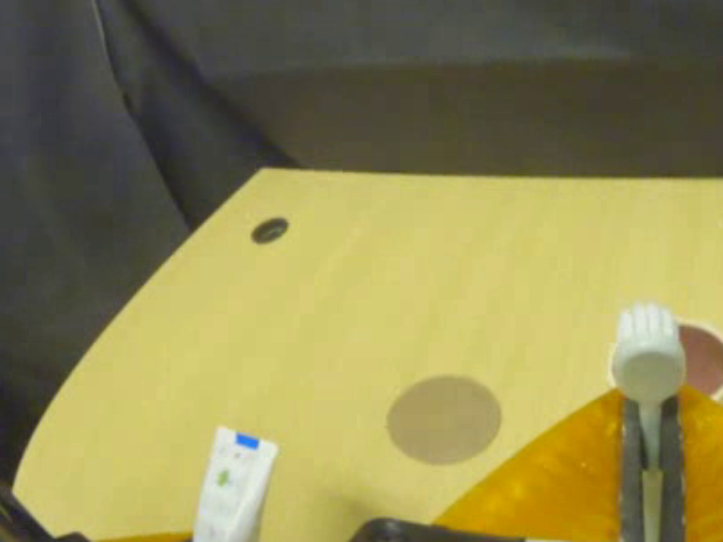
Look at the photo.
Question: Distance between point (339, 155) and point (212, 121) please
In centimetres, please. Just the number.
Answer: 20.8

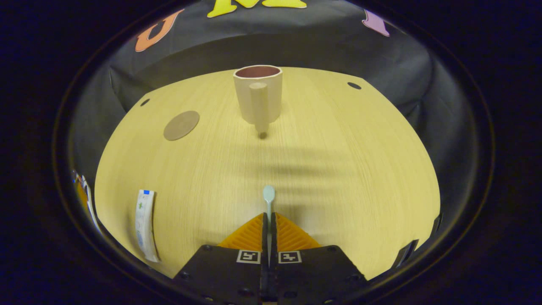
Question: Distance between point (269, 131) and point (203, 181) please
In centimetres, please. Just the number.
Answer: 13.8

